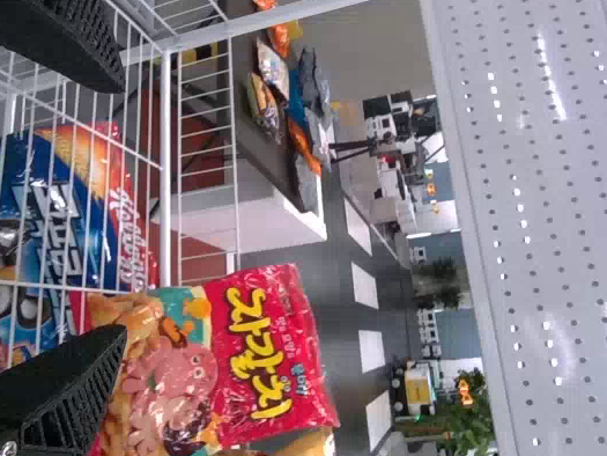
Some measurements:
**Locate a red bag with one point.**
[263, 361]

**How far away does the surface at [296, 351] sit from the point where this was shot?**
46.6 centimeters, roughly.

**how far is it the surface at [37, 204] to the surface at [110, 206]**
approx 6.9 centimeters

